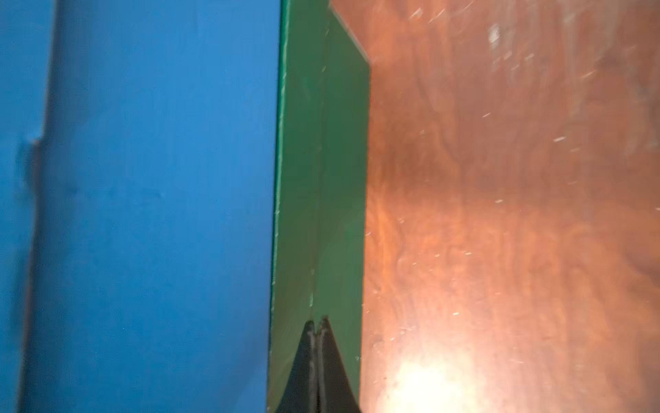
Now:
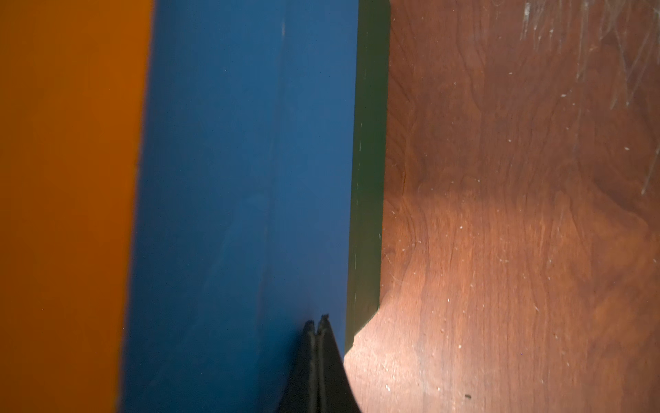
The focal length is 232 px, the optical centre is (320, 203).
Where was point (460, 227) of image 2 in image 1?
[454, 312]
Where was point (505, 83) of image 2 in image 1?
[482, 128]
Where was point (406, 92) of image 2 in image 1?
[369, 146]
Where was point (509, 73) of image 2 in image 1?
[485, 115]
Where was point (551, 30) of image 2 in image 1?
[528, 56]
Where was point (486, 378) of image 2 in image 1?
out of view
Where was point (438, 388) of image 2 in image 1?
out of view
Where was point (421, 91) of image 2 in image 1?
[385, 145]
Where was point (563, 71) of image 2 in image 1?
[554, 106]
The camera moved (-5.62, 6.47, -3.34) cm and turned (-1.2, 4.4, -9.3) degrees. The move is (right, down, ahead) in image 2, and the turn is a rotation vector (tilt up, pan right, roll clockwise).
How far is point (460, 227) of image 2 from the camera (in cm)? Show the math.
In image 1: (454, 312)
Lens distortion: small, but non-square pixels can throw off triangulation
Depth ~ 21.2 cm
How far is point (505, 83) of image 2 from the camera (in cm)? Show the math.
In image 1: (482, 128)
Lens distortion: small, but non-square pixels can throw off triangulation
Depth ~ 20.8 cm
